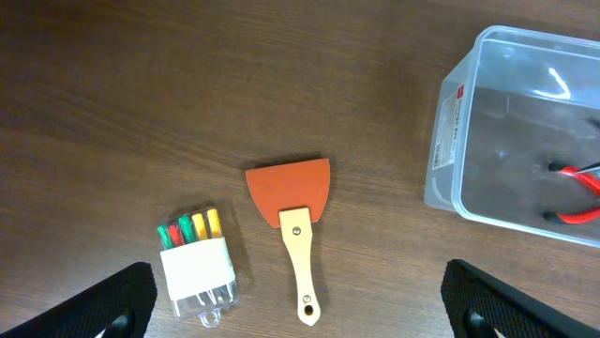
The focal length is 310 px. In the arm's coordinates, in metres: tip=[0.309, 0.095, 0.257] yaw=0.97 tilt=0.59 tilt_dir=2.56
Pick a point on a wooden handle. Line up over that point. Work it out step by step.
Wooden handle: at (294, 219)
Spot straight below the gripper: (301, 229)
Error right in the image ≈ -0.008 m
Error up in the image ≈ 0.012 m
Image right, in the arm's axes = (cos(yaw), sin(yaw)) = (cos(0.97), sin(0.97)) = (0.565, 0.825)
Image up, in the arm's axes = (-sin(yaw), cos(yaw)) = (-0.825, 0.565)
Move = error right × image right + error up × image up = -0.008 × (0.565, 0.825) + 0.012 × (-0.825, 0.565) = (-0.014, 0.000) m
Target = tip + move = (0.309, 0.095) + (-0.014, 0.000) = (0.295, 0.095) m
Distance to move = √((-0.014)² + 0.000²) = 0.014 m
Already lined up (within 0.02 m)? 0.014 < 0.02, so yes
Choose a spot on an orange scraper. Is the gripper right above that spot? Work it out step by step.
Orange scraper: at (288, 187)
Spot straight below the gripper: (301, 229)
Error right in the image ≈ -0.017 m
Error up in the image ≈ 0.048 m
Image right, in the arm's axes = (cos(yaw), sin(yaw)) = (cos(0.97), sin(0.97)) = (0.565, 0.825)
Image up, in the arm's axes = (-sin(yaw), cos(yaw)) = (-0.825, 0.565)
Move = error right × image right + error up × image up = -0.017 × (0.565, 0.825) + 0.048 × (-0.825, 0.565) = (-0.049, 0.013) m
Target = tip + move = (0.309, 0.095) + (-0.049, 0.013) = (0.260, 0.108) m
Distance to move = √((-0.049)² + 0.013²) = 0.051 m
Lined up (within 0.02 m)? 0.051 ≥ 0.02, so no
